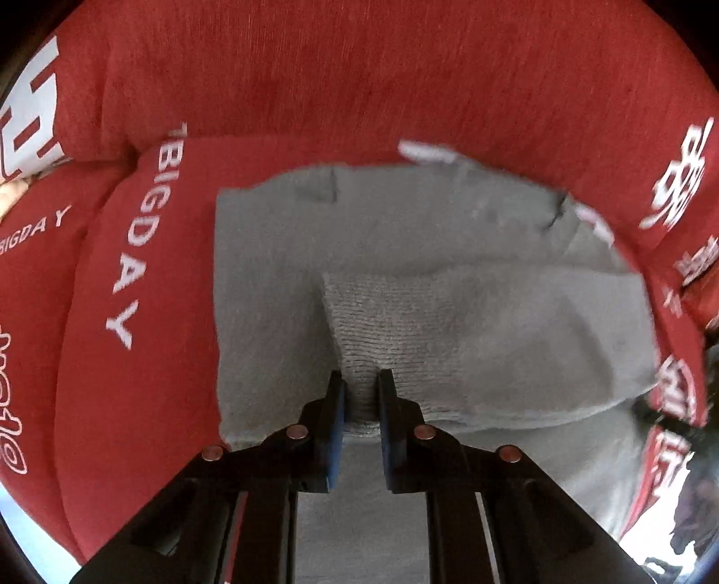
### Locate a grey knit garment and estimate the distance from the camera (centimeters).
(405,279), 16.4 centimetres

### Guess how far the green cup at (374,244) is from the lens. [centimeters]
not found

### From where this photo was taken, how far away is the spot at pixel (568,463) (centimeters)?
14.3

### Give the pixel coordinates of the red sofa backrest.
(360,68)

